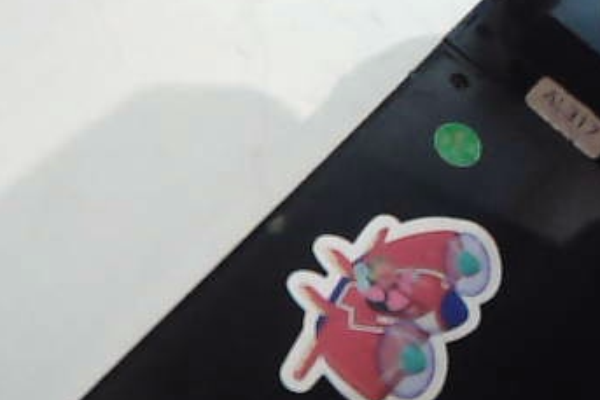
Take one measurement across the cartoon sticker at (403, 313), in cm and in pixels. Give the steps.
Real size ≈ 3.4 cm
Endpoints: (301, 306), (477, 319)
Size in pixels = √((477 - 301)² + (319 - 306)²) = 176 px
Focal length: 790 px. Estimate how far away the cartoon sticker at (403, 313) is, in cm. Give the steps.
Distance = focal length × real size / size in pixels = 790 × 3.4 / 176 = 15.3 cm
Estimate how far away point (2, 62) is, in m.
0.161
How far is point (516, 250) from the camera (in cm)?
15.7
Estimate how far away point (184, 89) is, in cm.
17.2
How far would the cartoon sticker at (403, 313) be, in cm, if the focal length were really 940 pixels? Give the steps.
Distance = focal length × real size / size in pixels = 940 × 3.4 / 176 = 18.2 cm
